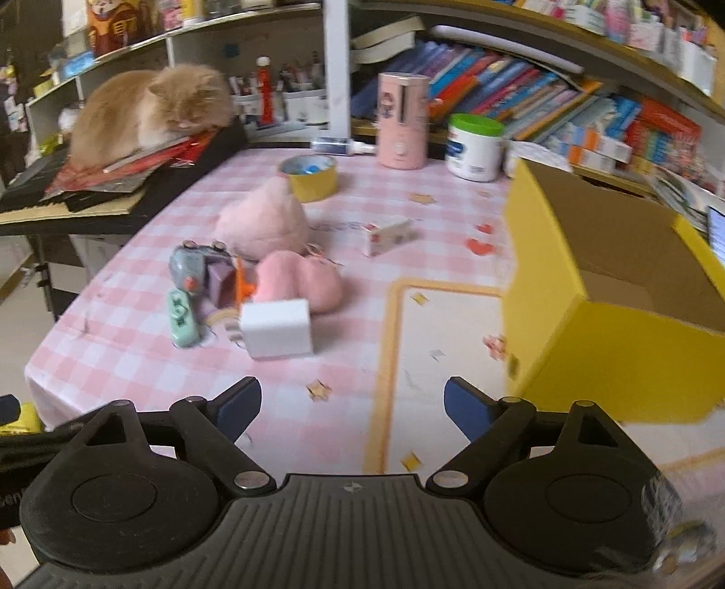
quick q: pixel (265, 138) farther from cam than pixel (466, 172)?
yes
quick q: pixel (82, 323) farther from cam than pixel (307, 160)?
no
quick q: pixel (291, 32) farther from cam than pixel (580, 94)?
yes
